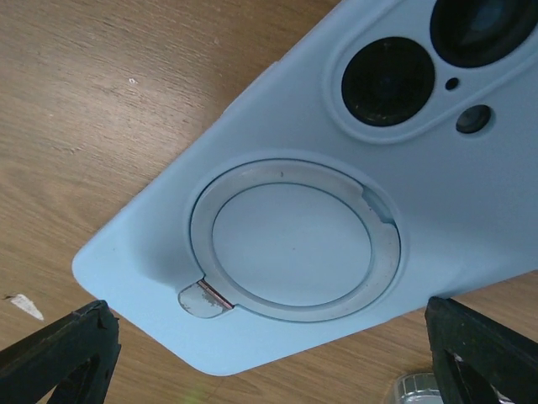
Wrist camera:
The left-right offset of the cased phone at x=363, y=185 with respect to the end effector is 2.1 cm right.
